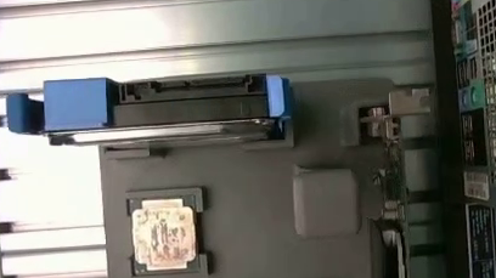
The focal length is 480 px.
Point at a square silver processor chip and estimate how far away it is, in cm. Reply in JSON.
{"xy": [163, 223], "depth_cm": 33.3}
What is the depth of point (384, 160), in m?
0.29
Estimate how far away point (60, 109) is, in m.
0.20
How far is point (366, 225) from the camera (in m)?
0.35
